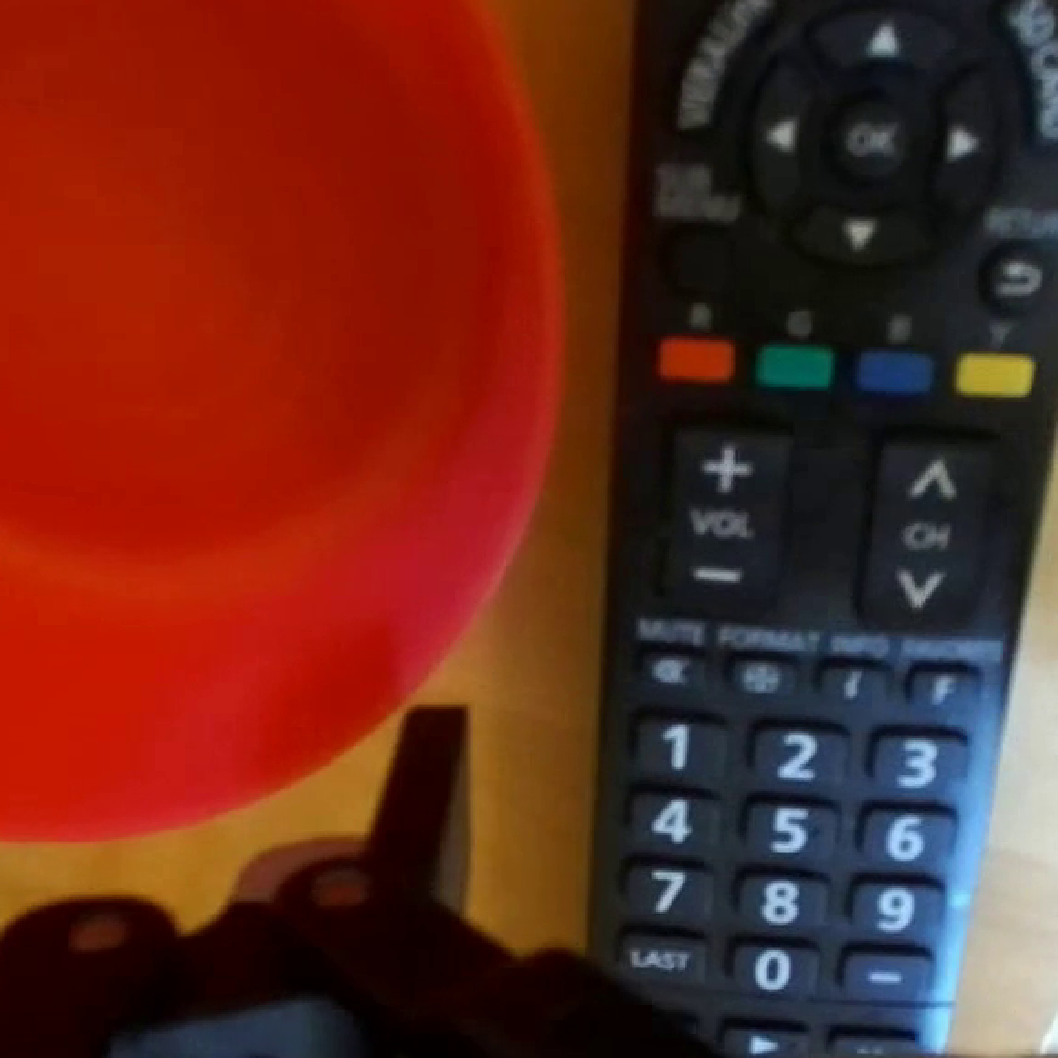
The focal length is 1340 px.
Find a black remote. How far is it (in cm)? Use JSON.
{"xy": [837, 408], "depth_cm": 14.7}
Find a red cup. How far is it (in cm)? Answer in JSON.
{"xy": [125, 357], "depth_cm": 17.3}
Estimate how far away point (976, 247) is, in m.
0.139
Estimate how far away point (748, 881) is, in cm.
16.9
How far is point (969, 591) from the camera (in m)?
0.153
